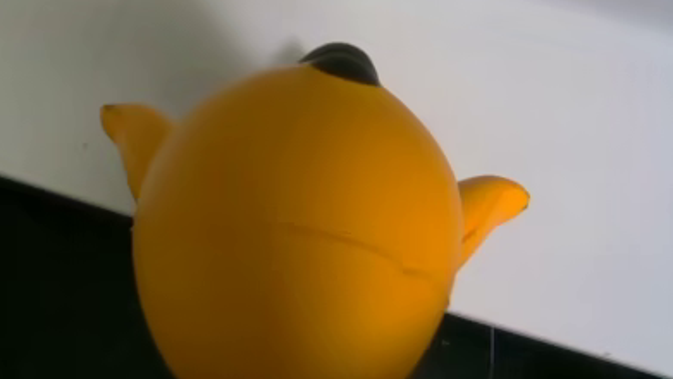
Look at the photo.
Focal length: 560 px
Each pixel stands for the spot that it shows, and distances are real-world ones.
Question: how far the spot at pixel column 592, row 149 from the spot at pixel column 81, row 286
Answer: Approx. 245 millimetres

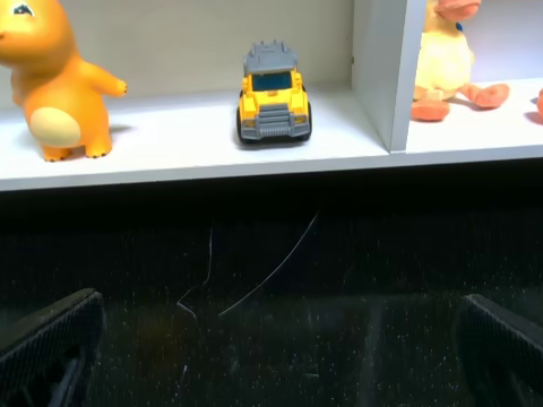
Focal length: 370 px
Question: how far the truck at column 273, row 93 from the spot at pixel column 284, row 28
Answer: Approx. 175 millimetres

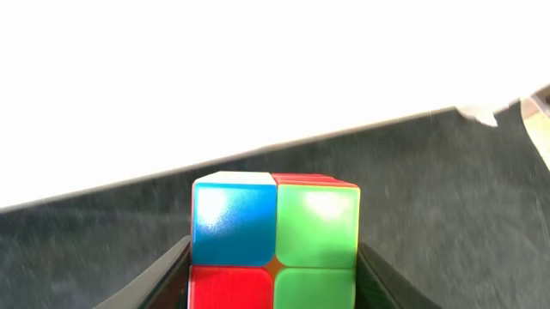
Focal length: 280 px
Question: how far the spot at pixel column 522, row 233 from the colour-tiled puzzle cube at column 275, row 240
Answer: Approx. 306 millimetres

